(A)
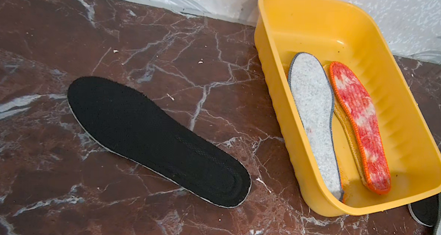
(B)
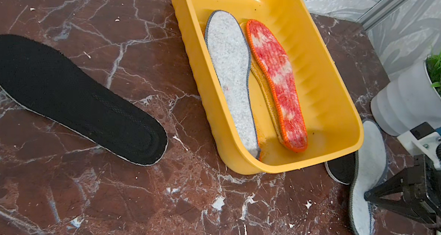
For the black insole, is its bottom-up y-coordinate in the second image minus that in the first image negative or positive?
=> positive
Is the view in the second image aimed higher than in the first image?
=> no
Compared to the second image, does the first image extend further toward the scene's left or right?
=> left
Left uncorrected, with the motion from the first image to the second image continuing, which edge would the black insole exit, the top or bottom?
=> top
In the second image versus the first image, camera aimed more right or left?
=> right
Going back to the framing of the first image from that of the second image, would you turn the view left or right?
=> left
